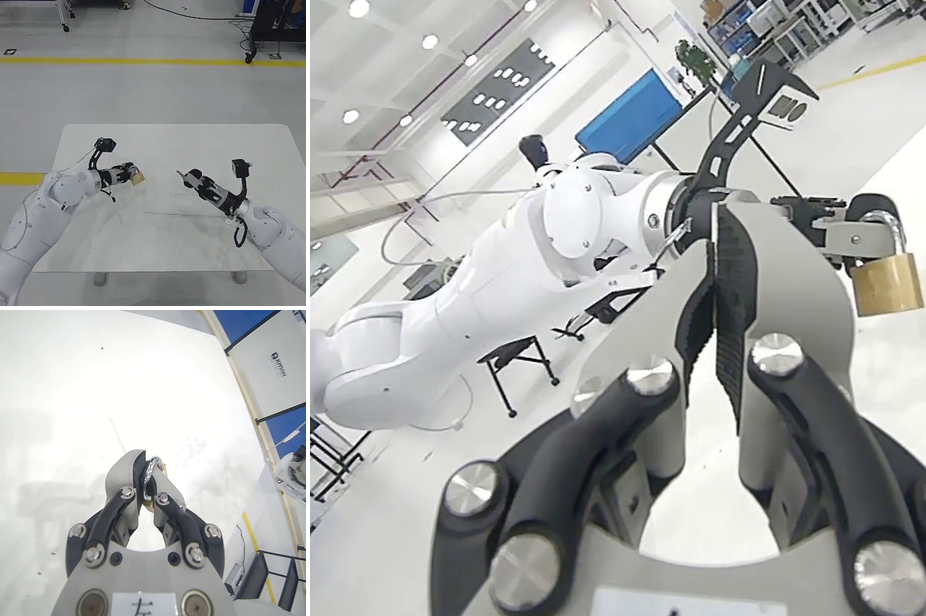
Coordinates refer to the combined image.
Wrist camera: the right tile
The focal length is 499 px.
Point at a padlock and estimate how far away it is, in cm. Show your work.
Position in the image: (887, 281)
Edges: (853, 267), (911, 255)
Apparent size = sqrt((911 - 853)**2 + (267 - 255)**2) = 59 px
True size ~ 3.4 cm
Depth = focal length * true size / apparent size = 499 * 3.4 / 59 = 28.8 cm
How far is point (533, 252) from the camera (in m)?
0.42
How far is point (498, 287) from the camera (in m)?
0.44
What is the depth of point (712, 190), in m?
0.38
